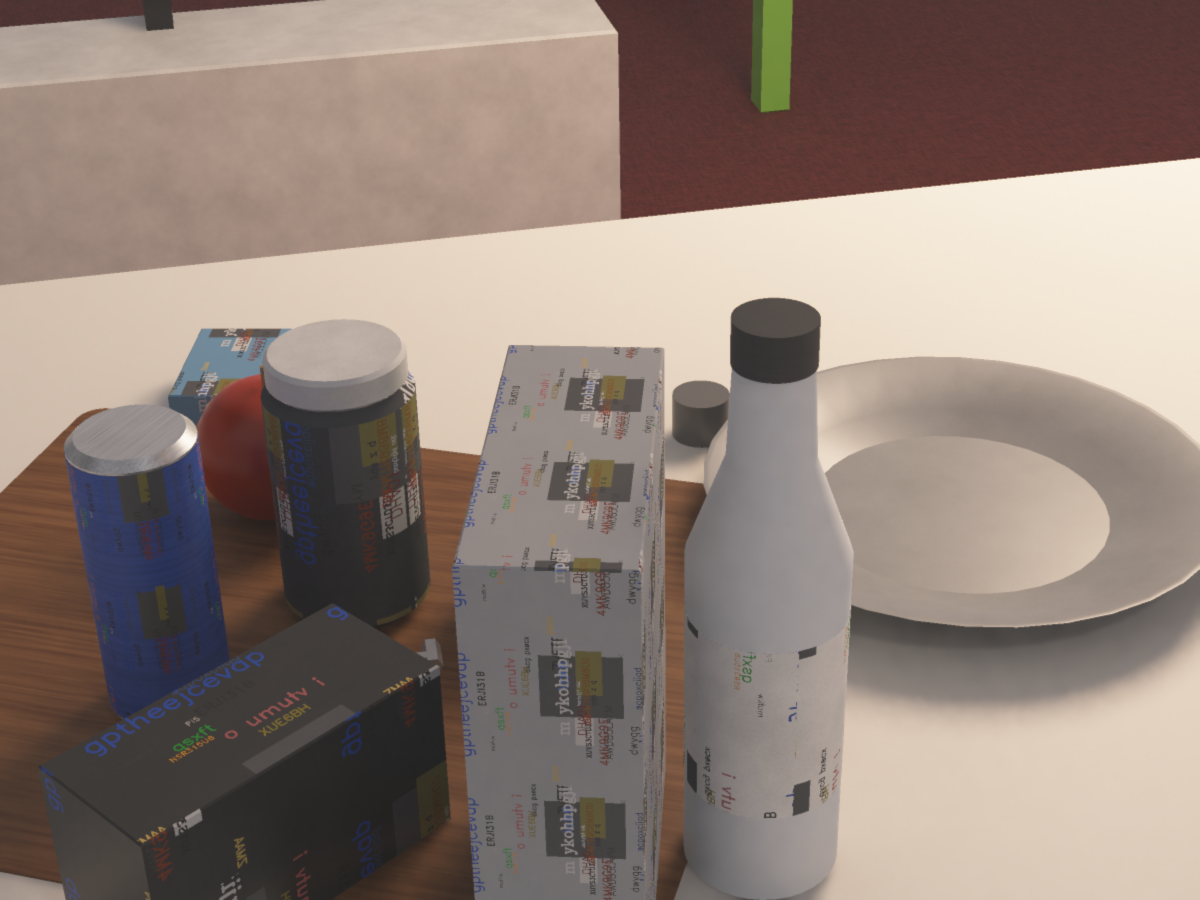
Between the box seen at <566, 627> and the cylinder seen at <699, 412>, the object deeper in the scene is the cylinder.
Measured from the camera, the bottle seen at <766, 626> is 0.68 meters away.
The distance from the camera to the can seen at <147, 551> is 0.79 meters.
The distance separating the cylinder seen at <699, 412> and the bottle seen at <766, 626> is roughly 0.36 meters.
